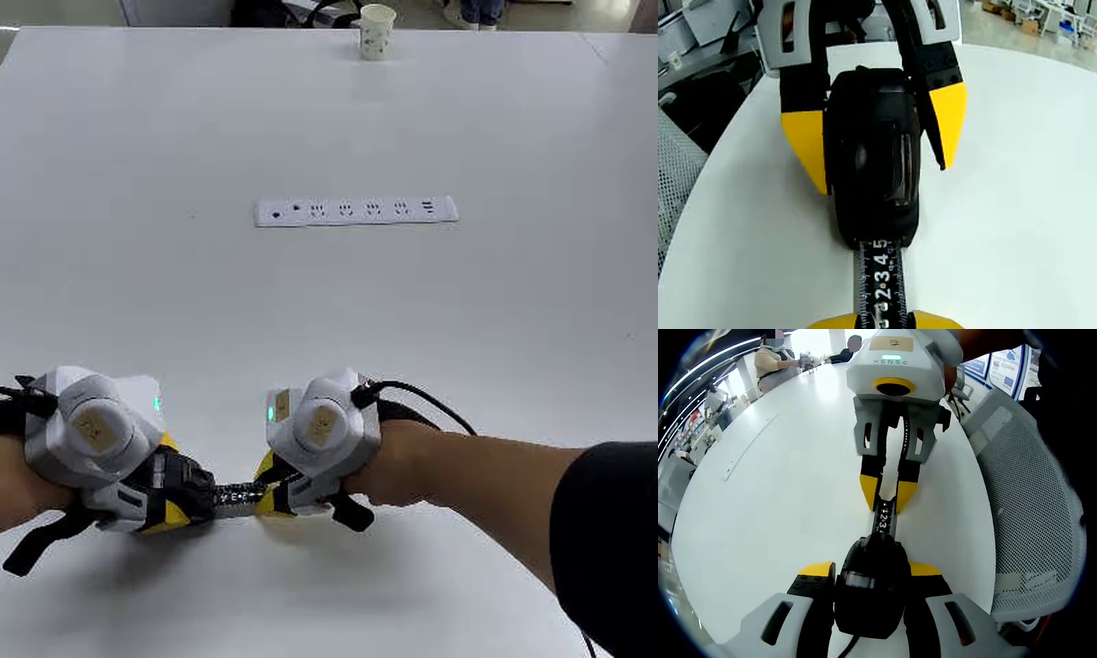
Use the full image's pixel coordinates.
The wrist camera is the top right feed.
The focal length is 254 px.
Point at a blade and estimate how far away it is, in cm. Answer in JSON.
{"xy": [880, 285], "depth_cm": 12.3}
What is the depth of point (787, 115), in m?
0.116
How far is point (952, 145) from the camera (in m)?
0.131
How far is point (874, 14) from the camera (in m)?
0.883
